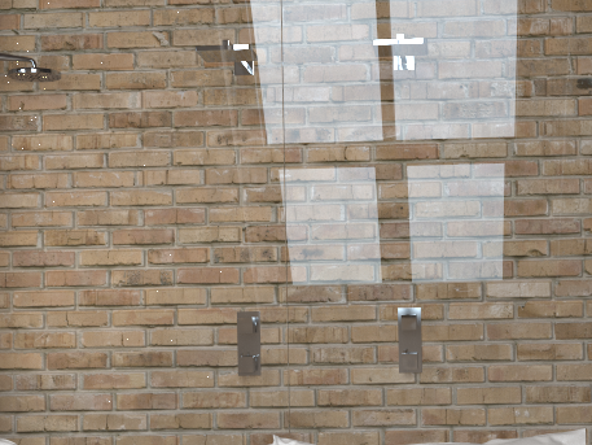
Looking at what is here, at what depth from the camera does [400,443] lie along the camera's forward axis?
10.9 feet

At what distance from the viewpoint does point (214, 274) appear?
11.3 ft

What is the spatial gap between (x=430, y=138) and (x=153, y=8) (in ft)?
3.01

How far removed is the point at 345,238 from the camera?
339cm

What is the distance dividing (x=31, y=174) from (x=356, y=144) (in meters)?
0.98

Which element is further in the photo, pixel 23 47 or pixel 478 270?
pixel 23 47

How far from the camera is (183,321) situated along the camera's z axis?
135 inches

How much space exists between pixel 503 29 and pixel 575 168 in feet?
1.51

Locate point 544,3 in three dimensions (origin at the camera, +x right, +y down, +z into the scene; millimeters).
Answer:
(730, -642, 3369)

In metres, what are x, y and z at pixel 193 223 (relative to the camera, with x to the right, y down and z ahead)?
(-0.30, 0.01, 3.45)

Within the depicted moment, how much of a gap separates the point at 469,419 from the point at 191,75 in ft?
4.30

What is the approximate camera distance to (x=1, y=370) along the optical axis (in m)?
3.49

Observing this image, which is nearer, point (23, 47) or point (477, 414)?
point (477, 414)

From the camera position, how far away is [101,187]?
3.49 meters

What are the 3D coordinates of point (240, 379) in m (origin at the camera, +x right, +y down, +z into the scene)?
(-0.16, 0.46, 3.40)

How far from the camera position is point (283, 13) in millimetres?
3465

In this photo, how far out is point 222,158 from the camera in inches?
136

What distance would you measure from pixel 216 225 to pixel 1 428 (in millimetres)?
887

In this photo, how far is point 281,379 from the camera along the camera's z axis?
338 centimetres

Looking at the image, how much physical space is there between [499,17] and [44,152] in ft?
4.63
